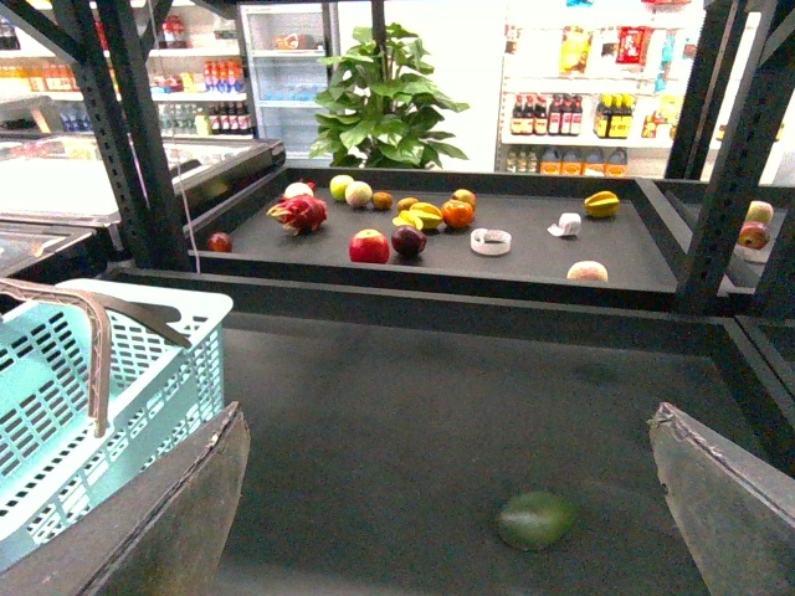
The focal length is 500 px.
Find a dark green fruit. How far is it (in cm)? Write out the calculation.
Location: (537, 520)
Edge pixels: (502, 507), (565, 533)
Apparent span = sqrt((565 - 502)^2 + (533 - 507)^2) = 68 px
Actual span ≈ 6.9 cm
Distance = focal length * actual span / apparent span = 500 * 6.9 / 68 = 50.7 cm
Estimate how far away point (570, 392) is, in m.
0.745
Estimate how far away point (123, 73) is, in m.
0.849
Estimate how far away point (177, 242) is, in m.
1.014
